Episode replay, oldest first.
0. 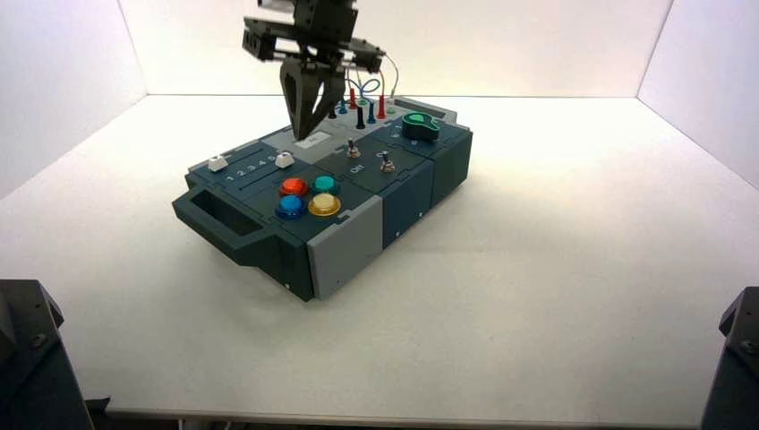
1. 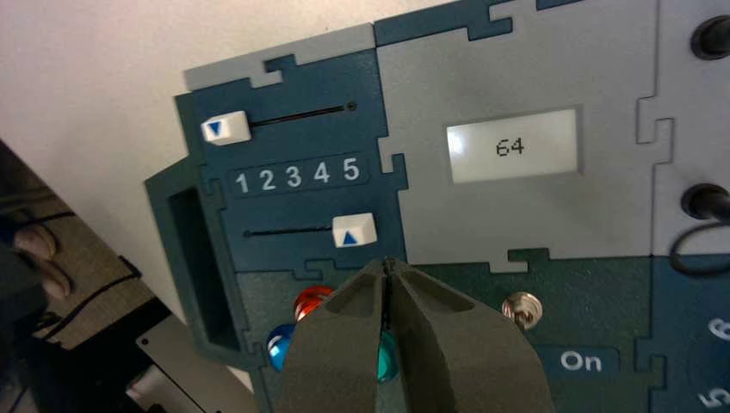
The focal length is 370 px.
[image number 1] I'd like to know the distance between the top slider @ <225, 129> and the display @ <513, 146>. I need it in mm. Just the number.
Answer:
126
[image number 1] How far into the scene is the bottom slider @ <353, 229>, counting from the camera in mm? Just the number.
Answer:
163
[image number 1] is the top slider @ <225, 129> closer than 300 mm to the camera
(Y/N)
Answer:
Y
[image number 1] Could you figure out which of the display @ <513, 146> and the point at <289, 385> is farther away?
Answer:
display @ <513, 146>
